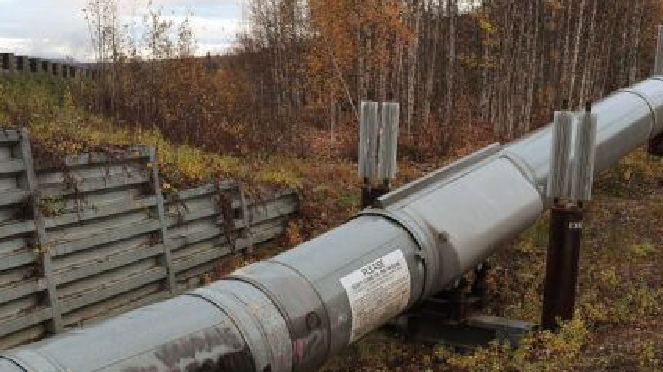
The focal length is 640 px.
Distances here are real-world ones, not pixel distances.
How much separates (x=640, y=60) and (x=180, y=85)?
1212 inches

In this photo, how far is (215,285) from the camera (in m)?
6.00

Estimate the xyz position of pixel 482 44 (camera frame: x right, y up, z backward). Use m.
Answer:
(7.51, 6.99, -31.80)

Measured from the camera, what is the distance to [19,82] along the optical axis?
1648 cm

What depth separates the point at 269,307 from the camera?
5.90m

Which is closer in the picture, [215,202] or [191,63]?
[215,202]

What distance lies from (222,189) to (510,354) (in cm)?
600

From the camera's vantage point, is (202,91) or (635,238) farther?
(202,91)

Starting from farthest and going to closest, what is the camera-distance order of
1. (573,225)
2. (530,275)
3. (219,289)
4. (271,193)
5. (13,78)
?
(13,78)
(271,193)
(530,275)
(573,225)
(219,289)

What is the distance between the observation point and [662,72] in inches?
643

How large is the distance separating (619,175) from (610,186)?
1.97 ft

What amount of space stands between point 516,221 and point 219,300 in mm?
4774

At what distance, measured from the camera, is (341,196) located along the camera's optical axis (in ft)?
47.9

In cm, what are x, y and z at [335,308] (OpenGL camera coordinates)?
(4, -126, -648)

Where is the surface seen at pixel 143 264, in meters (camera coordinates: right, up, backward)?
(-2.95, -1.25, -10.09)

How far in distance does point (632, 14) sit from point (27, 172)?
29022 mm

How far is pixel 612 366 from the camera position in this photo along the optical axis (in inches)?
292

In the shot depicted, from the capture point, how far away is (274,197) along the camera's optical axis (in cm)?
1293

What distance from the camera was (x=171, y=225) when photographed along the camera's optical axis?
10.5m

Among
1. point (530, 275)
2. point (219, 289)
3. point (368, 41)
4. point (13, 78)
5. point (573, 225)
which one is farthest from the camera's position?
point (368, 41)

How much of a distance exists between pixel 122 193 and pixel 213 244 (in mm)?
2117

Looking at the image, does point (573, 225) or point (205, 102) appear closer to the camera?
point (573, 225)

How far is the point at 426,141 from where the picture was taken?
875 inches
